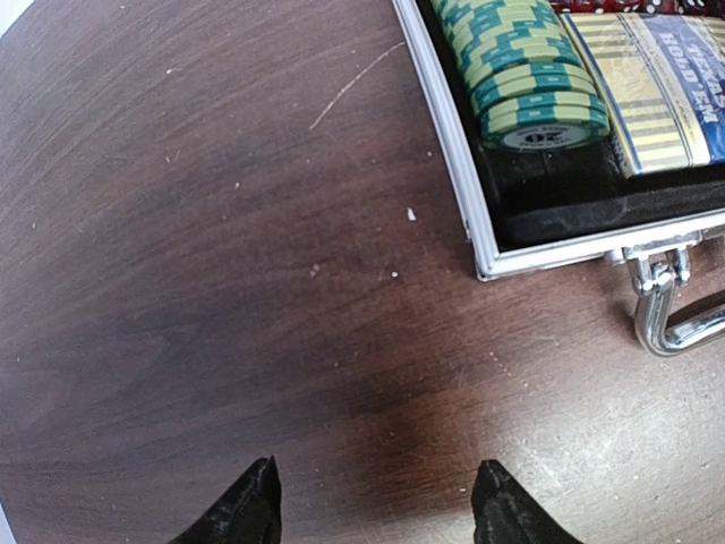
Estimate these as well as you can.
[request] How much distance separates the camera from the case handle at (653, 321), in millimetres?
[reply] roughly 94 mm
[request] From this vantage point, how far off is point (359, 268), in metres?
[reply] roughly 0.132 m
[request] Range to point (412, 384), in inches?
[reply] roughly 4.9 in
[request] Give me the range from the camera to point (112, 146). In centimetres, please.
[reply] roughly 16.4 cm
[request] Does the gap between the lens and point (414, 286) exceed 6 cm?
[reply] yes
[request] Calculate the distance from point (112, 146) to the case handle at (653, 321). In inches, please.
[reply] roughly 9.9 in
